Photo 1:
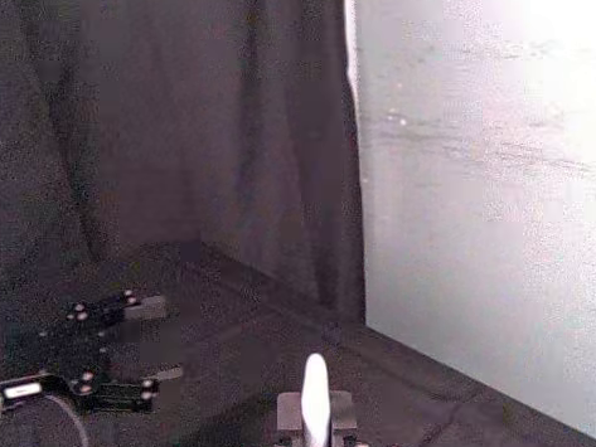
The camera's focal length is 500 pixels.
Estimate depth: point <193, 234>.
906 mm.
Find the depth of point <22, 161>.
710 mm.
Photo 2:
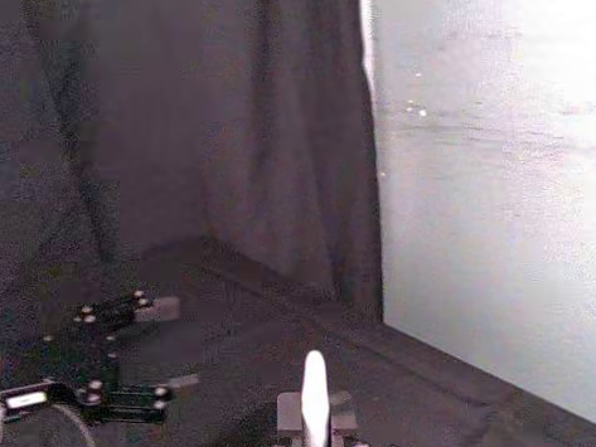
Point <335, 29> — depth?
791 mm.
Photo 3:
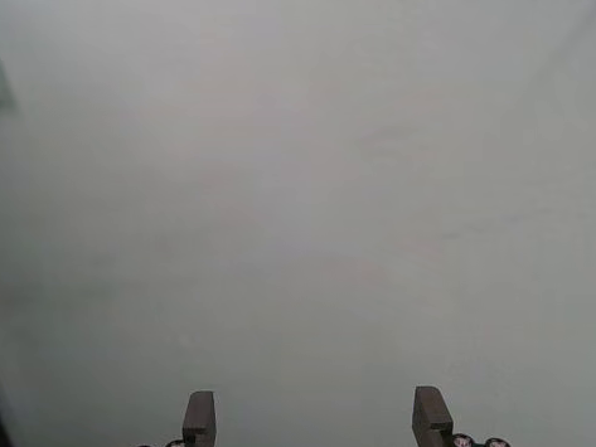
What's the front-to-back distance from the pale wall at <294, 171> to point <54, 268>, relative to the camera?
116 mm.
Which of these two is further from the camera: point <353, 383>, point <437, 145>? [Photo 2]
Point <437, 145>.
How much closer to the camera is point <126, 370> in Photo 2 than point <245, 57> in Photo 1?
292 mm.
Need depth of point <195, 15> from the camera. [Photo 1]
763 mm.
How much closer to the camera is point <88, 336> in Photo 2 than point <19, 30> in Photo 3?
340 mm.
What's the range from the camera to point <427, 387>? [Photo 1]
478 mm.
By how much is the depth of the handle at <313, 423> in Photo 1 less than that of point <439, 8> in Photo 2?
572 mm.
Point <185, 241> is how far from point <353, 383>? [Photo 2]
477 mm.
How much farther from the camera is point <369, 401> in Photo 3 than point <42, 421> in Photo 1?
283 mm.
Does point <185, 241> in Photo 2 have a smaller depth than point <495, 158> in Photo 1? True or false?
False.
